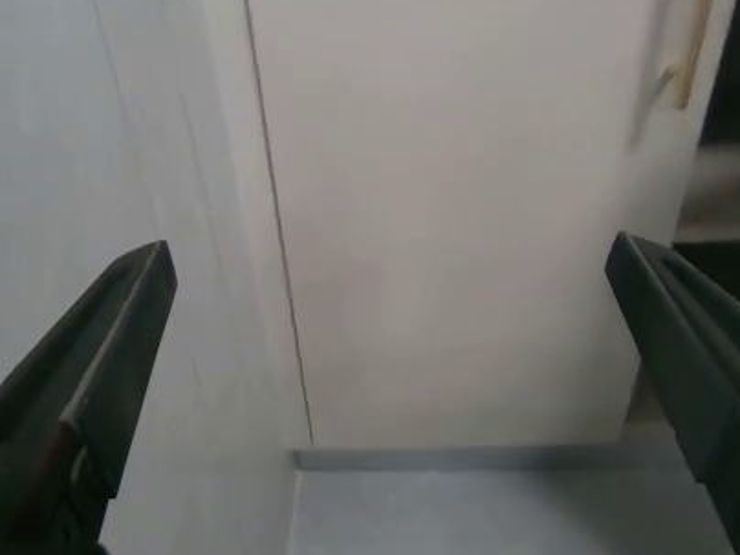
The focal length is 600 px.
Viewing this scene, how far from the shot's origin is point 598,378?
2.354 feet

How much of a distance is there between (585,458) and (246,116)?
0.647 metres

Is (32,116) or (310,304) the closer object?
(32,116)

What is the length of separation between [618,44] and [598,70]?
0.025 metres

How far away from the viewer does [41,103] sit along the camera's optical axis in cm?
24.9

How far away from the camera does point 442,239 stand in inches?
24.39

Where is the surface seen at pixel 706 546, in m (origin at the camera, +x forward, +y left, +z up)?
(0.766, -0.429, -0.345)

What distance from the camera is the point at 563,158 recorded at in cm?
57.0

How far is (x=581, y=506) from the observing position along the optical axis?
0.806 metres

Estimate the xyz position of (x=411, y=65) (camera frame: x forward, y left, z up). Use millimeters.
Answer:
(523, -35, 185)

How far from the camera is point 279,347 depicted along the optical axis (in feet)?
2.286

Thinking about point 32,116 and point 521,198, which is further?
point 521,198

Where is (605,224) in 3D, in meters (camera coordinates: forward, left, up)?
(0.606, -0.235, 0.053)

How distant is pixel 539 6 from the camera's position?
0.497 m

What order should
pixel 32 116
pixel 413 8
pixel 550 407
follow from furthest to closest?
pixel 550 407, pixel 413 8, pixel 32 116

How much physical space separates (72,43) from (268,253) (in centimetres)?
36.7

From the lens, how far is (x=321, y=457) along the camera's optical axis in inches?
32.40

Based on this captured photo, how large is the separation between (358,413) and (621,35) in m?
0.508

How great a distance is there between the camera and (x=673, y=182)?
585mm

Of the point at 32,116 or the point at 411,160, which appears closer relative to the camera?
the point at 32,116

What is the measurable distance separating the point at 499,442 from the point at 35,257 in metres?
0.663

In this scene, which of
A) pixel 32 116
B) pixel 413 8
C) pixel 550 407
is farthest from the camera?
pixel 550 407
